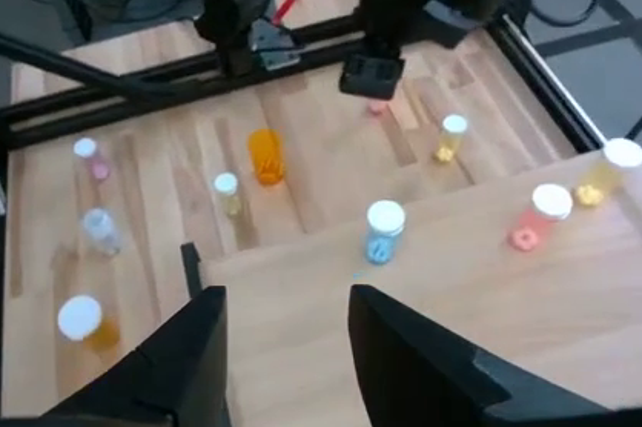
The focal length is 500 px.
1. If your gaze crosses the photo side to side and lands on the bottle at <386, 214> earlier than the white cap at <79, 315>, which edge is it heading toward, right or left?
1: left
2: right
1
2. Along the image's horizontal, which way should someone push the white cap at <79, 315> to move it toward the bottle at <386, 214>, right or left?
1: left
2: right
2
